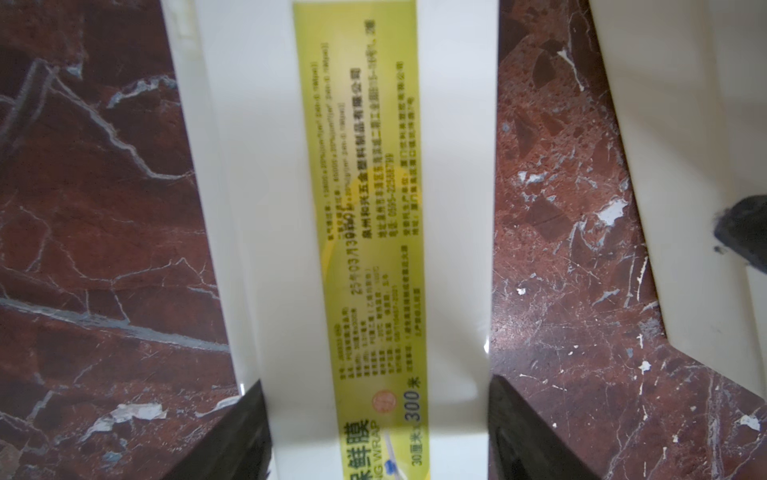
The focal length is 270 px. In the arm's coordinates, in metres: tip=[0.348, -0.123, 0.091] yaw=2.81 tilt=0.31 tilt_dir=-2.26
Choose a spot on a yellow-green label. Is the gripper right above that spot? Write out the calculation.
Yellow-green label: at (358, 44)
Going straight down, the gripper lands at: (382, 390)
Offset right in the image ≈ -0.008 m
Offset up in the image ≈ 0.099 m
Image right, in the arm's axes = (cos(yaw), sin(yaw)) = (cos(2.81), sin(2.81)) = (-0.946, 0.326)
Image up, in the arm's axes = (-sin(yaw), cos(yaw)) = (-0.326, -0.946)
Move = offset right * image right + offset up * image up = -0.008 * (-0.946, 0.326) + 0.099 * (-0.326, -0.946) = (-0.025, -0.096) m
Target = tip + move = (0.348, -0.123) + (-0.025, -0.096) = (0.323, -0.219) m
Distance to move = sqrt((-0.025)^2 + (-0.096)^2) = 0.099 m
Lined up (within 0.02 m)? 0.099 >= 0.02, so no
